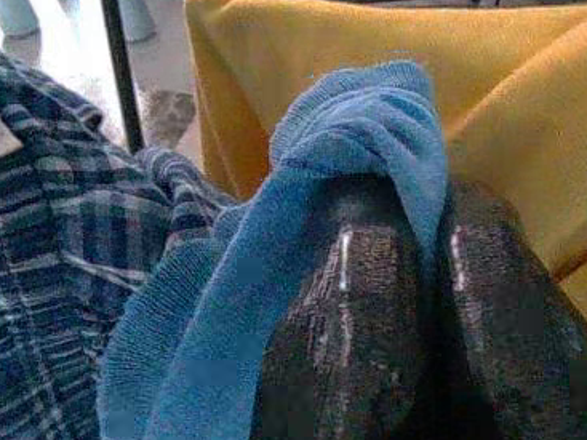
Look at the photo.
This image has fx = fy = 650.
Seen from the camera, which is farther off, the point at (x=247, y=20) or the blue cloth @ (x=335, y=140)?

The point at (x=247, y=20)

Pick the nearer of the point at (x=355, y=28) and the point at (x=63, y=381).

The point at (x=355, y=28)

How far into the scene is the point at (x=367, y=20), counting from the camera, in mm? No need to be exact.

123 millimeters

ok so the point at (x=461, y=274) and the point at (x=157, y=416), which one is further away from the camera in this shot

The point at (x=157, y=416)

